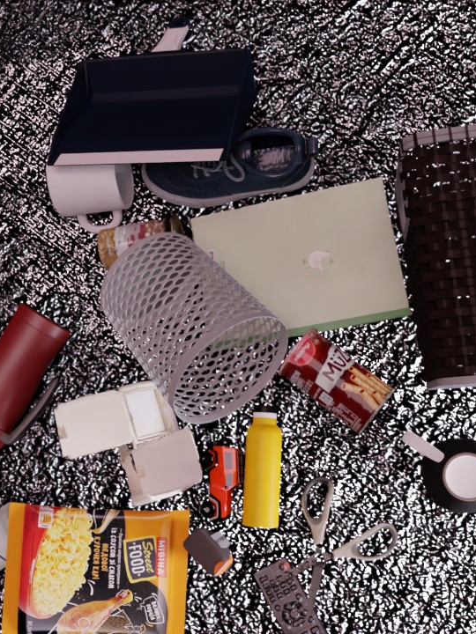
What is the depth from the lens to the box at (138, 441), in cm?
92.9
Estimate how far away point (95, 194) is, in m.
1.025
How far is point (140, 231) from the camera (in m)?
1.025
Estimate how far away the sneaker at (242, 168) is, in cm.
102.8
